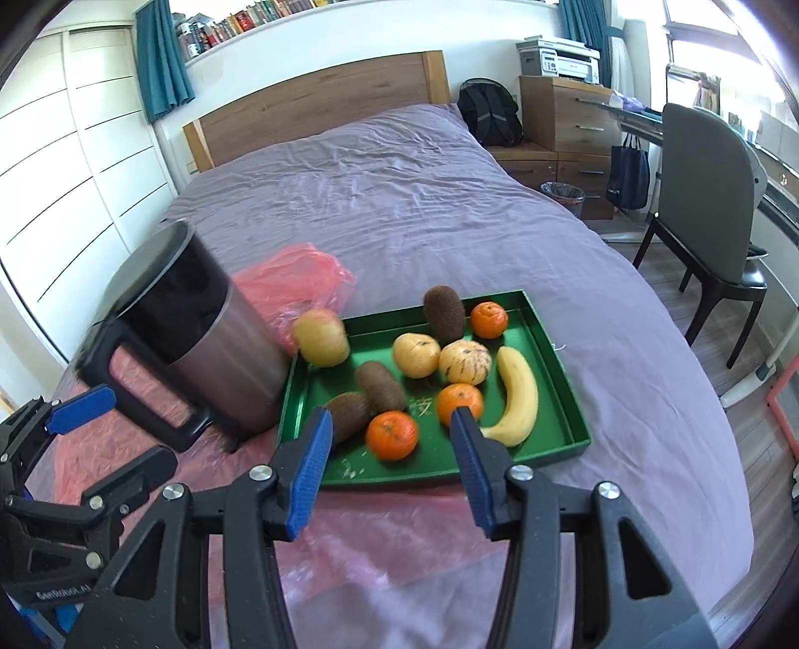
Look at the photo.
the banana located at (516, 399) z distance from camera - 26.7 cm
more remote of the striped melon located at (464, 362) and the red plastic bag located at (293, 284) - the red plastic bag
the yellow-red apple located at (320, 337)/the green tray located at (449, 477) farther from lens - the yellow-red apple
